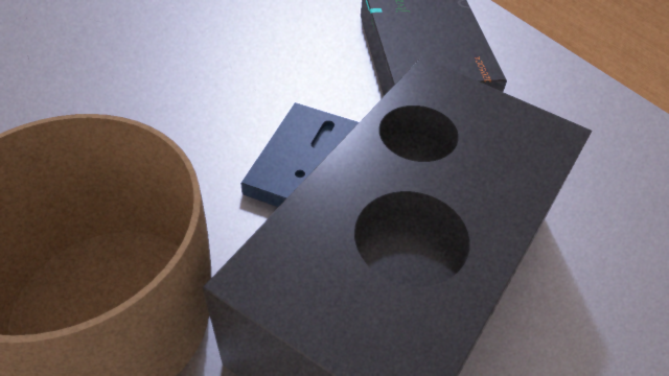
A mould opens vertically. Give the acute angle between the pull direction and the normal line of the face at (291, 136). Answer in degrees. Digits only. 0
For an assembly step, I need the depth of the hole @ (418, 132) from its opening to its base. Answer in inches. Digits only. 0.7
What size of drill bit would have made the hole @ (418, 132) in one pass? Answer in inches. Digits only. 1.5
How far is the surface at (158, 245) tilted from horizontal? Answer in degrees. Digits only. 0
